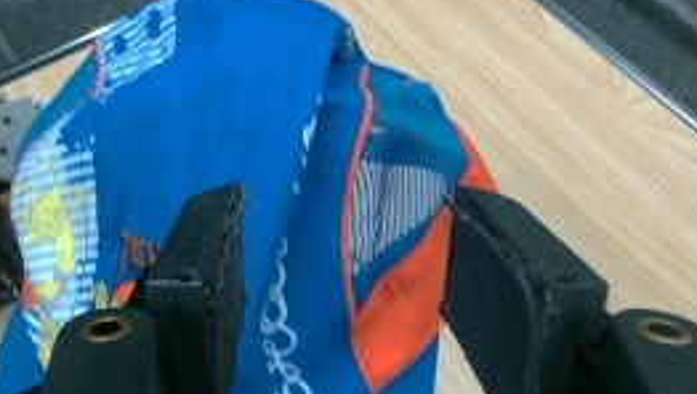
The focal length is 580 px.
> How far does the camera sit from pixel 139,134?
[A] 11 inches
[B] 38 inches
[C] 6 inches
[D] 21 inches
C
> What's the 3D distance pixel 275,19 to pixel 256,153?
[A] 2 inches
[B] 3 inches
A
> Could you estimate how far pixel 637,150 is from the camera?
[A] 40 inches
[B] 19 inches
B
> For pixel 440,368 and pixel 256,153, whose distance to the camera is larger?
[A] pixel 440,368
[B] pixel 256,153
A
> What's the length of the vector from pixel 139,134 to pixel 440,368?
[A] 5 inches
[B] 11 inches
B
